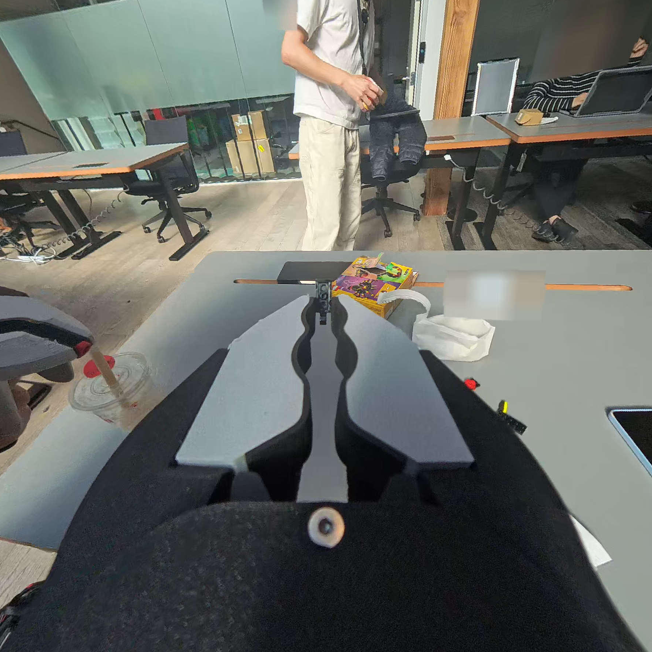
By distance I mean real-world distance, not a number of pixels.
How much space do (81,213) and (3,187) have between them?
0.485 meters

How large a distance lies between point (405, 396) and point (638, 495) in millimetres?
476

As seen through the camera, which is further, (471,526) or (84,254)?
(84,254)

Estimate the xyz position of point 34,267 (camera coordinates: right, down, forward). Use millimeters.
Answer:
(-2632, -527, 2669)

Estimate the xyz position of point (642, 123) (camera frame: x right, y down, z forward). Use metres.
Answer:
(1.585, -1.014, 1.474)

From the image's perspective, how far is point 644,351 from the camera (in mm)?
504

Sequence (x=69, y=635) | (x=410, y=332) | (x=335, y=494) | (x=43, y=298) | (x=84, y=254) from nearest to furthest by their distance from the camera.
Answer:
(x=69, y=635), (x=335, y=494), (x=410, y=332), (x=43, y=298), (x=84, y=254)

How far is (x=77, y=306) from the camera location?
6.919ft

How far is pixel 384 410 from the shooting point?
7.5 cm

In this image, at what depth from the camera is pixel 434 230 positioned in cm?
244.1

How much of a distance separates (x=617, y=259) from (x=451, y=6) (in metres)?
2.122

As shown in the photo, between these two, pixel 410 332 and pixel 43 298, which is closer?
pixel 410 332

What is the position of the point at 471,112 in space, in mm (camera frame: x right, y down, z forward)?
(1043, -1526, 2097)

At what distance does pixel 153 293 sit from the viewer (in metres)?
2.139

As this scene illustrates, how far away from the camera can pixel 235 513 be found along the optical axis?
5.1 centimetres

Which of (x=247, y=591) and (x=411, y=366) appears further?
(x=411, y=366)

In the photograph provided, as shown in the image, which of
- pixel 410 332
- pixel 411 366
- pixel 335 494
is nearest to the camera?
pixel 411 366

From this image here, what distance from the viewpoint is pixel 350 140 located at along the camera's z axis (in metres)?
1.433

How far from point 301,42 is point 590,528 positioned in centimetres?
161.5

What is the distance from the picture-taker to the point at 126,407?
0.387 meters

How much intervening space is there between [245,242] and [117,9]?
3031 mm

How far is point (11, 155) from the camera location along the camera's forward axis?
2.842 m

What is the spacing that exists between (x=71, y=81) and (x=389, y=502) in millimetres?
5646
